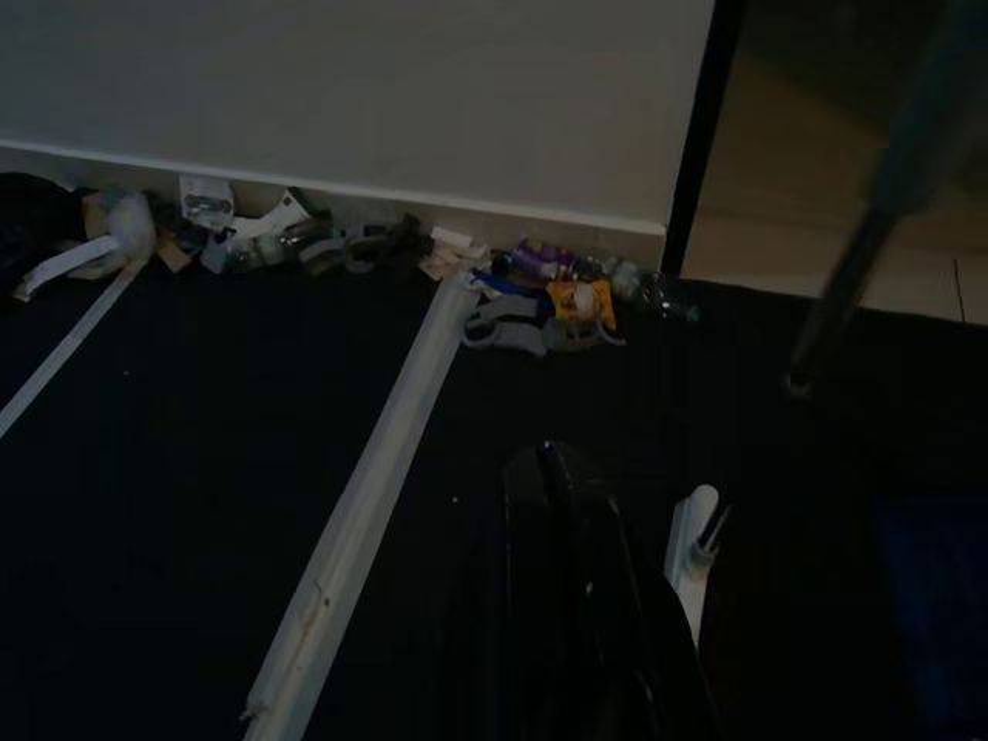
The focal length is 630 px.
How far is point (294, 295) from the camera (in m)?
0.679
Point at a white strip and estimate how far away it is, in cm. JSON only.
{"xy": [294, 675], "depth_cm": 46.0}
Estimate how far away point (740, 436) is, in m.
0.549
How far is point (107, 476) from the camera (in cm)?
56.4
